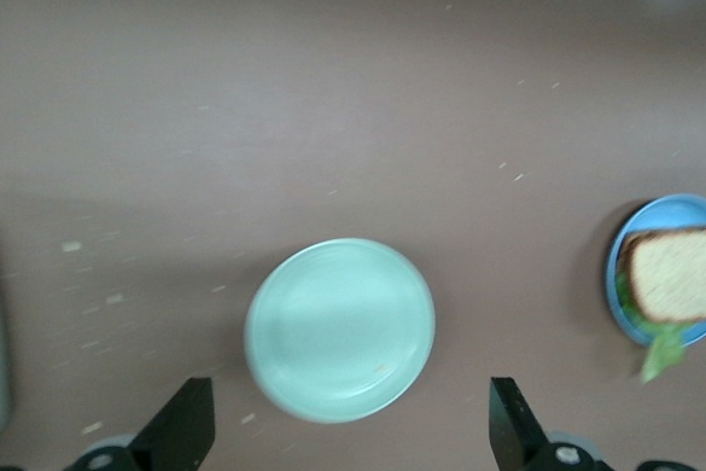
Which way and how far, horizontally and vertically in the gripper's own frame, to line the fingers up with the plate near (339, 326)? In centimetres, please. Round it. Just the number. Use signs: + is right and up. (-4, -10)
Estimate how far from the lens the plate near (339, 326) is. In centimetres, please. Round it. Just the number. 52
